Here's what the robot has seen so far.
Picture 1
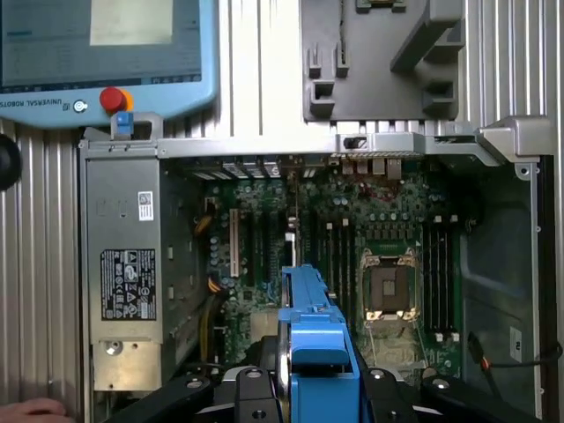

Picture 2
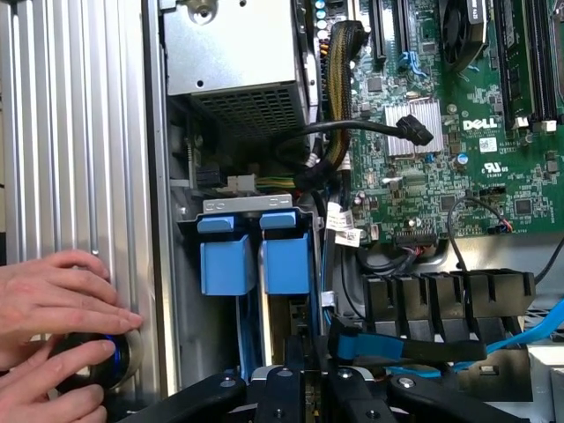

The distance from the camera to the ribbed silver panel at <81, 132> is 37 cm.
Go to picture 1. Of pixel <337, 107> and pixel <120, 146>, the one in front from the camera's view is pixel <120, 146>.
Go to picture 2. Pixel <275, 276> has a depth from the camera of 17 cm.
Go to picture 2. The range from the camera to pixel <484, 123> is 29 cm.
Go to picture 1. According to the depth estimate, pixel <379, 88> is 46 cm from the camera.
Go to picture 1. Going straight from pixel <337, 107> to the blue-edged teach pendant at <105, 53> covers 31 cm.
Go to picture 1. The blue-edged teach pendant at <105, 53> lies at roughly 44 cm from the camera.
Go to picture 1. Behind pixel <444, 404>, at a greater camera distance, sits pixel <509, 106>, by 37 cm.
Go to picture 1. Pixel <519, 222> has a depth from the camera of 32 cm.
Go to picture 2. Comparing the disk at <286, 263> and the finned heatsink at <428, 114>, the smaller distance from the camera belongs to the disk.
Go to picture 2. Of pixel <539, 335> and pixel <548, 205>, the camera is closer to pixel <539, 335>.
